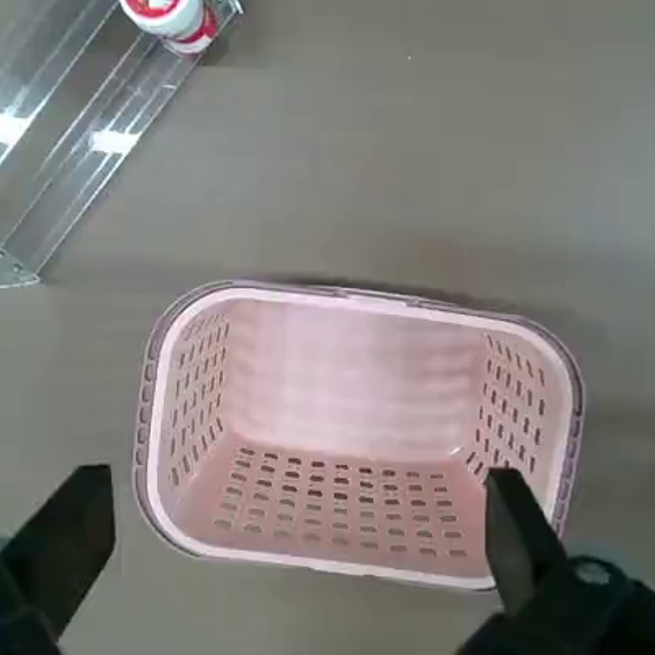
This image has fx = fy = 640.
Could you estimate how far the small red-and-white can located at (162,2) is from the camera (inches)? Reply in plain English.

From the lens, the small red-and-white can located at (162,2) is about 18.0 inches away.

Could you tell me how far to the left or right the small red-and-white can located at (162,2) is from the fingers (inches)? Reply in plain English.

The left-right offset of the small red-and-white can located at (162,2) with respect to the end effector is 4.8 inches to the left.

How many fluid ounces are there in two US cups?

There are 16 US fluid ounces in two US cups.

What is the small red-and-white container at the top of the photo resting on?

It is resting on a clear plastic rack.

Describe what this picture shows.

An empty pink basket with slotted sides sits on a grey-brown surface between two black gripper fingers, with a clear plastic rack and a red-and-white container at the upper left.

